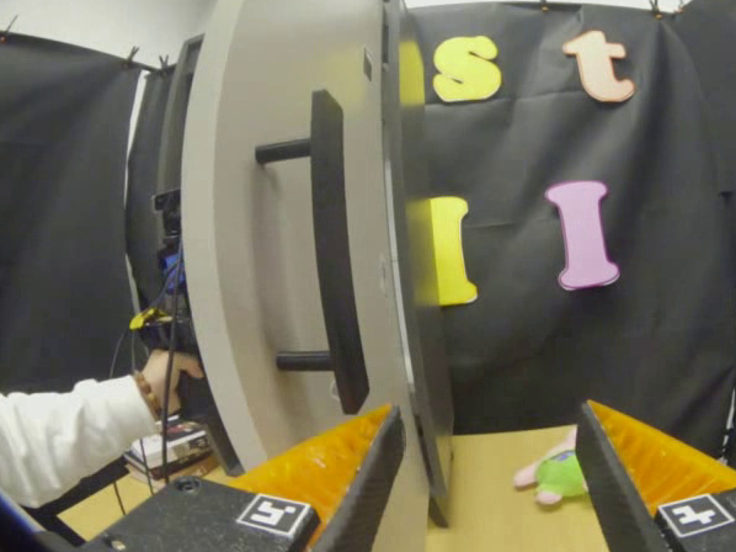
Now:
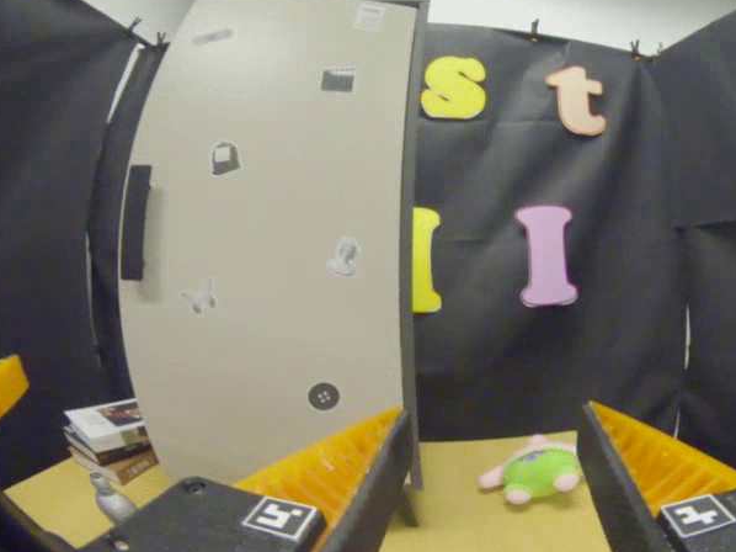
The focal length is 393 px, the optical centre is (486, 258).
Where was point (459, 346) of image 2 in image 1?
[498, 336]
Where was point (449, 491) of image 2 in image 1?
[484, 489]
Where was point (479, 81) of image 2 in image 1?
[491, 59]
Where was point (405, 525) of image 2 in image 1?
[435, 525]
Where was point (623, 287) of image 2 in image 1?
[669, 261]
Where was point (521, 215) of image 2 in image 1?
[551, 193]
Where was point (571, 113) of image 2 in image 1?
[595, 81]
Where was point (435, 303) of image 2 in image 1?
[470, 294]
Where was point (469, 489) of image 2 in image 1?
[504, 488]
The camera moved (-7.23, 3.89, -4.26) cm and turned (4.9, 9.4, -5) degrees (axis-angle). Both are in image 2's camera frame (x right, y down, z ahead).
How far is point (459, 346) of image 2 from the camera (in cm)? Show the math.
Same point in image 1: (498, 336)
Lens distortion: too large to triangulate
Depth by eye ≈ 93.8 cm
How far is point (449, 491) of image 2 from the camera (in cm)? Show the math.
Same point in image 1: (484, 489)
Lens distortion: too large to triangulate
Depth by eye ≈ 64.3 cm
